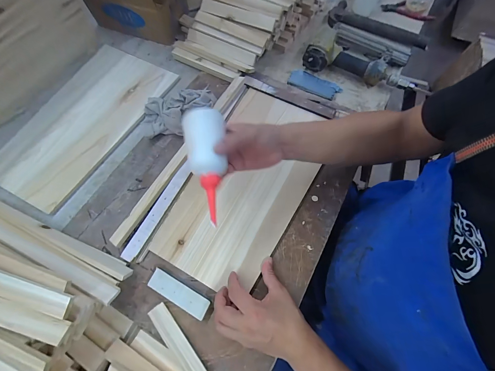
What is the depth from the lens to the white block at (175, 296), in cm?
40.2
